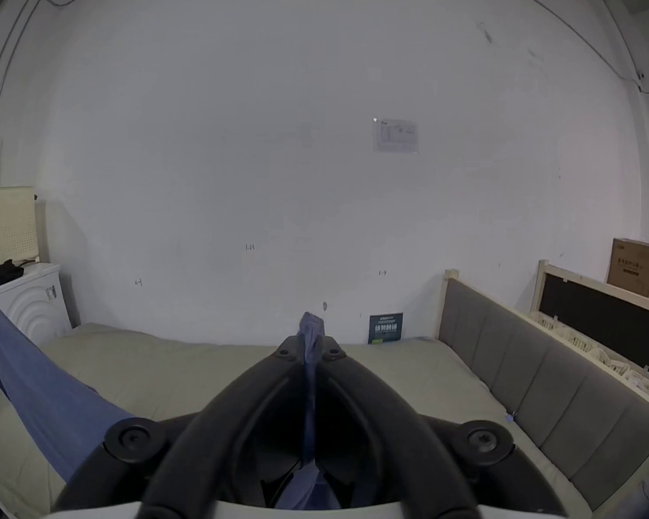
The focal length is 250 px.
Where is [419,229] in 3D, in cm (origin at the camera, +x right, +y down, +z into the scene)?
(44.7, -13.5, 110.9)

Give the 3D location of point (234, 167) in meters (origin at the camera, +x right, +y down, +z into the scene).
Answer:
(-0.397, -0.399, 0.990)

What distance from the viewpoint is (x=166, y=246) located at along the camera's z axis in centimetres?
104.1

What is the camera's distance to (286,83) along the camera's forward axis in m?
0.91

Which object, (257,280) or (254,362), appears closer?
(254,362)

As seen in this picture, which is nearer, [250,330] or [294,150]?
[294,150]

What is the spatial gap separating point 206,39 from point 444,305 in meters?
1.80

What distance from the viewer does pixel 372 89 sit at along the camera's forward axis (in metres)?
0.94

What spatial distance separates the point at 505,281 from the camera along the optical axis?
3.977 feet

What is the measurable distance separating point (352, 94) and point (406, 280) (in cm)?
90.9

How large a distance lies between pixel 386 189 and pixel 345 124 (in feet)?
1.12

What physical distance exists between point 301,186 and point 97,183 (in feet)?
3.81

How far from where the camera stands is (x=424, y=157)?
103.4 centimetres

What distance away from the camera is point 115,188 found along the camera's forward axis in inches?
37.50

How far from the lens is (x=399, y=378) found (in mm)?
867

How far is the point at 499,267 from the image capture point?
118.8 centimetres

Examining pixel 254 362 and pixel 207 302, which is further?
pixel 207 302

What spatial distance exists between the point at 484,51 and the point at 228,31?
1.44m

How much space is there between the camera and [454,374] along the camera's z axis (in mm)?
823

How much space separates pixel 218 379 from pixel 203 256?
0.56 m

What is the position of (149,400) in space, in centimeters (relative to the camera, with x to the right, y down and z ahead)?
(-59.0, 51.0, 63.0)
